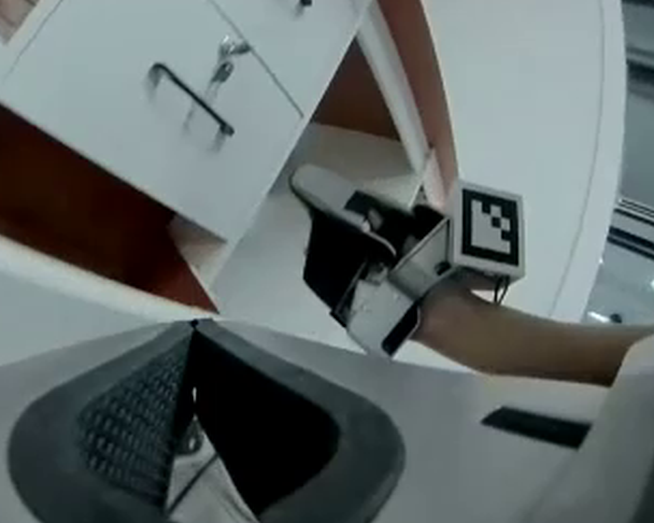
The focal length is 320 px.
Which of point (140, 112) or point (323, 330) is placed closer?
point (140, 112)

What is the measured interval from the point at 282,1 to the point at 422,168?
65.5 cm

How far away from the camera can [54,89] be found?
0.15 metres

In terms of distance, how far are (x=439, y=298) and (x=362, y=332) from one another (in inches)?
2.46

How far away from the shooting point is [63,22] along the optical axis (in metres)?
0.13

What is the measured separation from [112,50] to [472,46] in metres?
1.70

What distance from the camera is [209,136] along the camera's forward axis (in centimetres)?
29.7

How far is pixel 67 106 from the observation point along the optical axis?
0.17 m

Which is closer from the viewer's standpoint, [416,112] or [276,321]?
[416,112]

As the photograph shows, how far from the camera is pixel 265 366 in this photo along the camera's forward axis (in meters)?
0.09

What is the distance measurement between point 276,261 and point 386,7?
703 millimetres

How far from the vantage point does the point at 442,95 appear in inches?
25.58

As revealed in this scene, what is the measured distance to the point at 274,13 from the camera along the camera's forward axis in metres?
0.29

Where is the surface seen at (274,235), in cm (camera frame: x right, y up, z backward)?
(-15.4, 7.4, -99.2)

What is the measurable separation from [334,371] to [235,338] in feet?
0.10

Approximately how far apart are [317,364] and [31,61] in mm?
255

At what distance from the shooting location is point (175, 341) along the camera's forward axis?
9.6cm

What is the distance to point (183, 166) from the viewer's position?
0.29m

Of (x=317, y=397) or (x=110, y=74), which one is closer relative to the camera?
(x=317, y=397)

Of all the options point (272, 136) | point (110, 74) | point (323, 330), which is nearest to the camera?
point (110, 74)

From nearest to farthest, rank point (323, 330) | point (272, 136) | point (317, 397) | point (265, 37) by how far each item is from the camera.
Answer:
point (317, 397) → point (265, 37) → point (272, 136) → point (323, 330)

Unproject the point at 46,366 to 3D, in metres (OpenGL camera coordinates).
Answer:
(-0.067, -0.033, -0.065)

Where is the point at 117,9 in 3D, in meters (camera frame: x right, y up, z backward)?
(-0.149, 0.192, -0.162)
